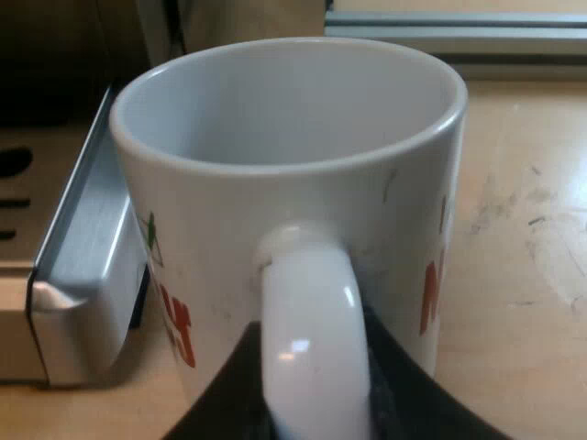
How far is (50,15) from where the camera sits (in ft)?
0.820

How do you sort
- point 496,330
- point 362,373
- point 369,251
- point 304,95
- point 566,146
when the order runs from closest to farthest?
point 362,373 < point 369,251 < point 304,95 < point 496,330 < point 566,146

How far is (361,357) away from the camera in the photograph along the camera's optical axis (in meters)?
0.086

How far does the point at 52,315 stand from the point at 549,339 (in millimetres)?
201

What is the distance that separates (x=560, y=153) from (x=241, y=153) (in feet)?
0.736

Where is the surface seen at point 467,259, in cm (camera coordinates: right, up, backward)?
(8.0, -1.5, -27.4)

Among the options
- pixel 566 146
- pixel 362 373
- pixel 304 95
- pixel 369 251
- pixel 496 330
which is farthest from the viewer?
pixel 566 146

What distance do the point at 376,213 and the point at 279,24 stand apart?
220 millimetres

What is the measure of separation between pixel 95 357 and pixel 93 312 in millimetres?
20

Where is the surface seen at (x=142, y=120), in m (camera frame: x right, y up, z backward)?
(-0.040, 0.027, -0.141)

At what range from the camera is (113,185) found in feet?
0.775

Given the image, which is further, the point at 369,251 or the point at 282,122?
the point at 282,122

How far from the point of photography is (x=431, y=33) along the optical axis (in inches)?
13.47

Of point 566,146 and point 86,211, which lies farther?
point 566,146

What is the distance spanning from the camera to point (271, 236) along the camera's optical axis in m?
0.106

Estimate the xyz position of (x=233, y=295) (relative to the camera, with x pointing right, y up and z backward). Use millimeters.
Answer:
(-15, -14, -120)

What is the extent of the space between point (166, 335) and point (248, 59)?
0.452 ft

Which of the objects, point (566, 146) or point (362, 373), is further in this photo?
point (566, 146)

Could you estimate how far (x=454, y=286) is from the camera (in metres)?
0.263

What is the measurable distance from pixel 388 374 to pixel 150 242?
0.232 feet

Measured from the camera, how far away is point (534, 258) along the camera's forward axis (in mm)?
273

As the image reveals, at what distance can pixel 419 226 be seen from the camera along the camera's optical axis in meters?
0.121

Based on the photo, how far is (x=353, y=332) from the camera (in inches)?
3.49
